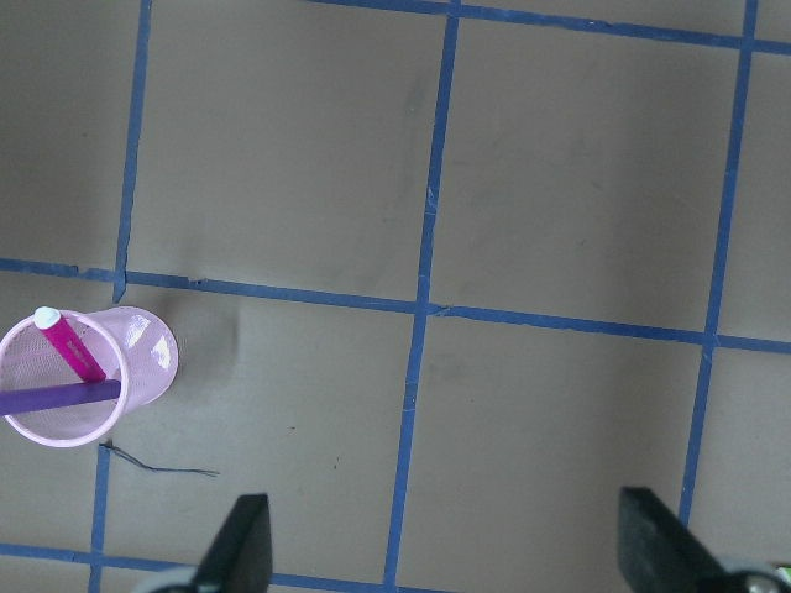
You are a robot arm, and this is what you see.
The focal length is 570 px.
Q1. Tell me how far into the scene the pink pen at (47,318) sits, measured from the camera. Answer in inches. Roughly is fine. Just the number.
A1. 14

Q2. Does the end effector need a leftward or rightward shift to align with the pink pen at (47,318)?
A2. left

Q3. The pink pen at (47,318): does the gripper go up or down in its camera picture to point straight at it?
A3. up

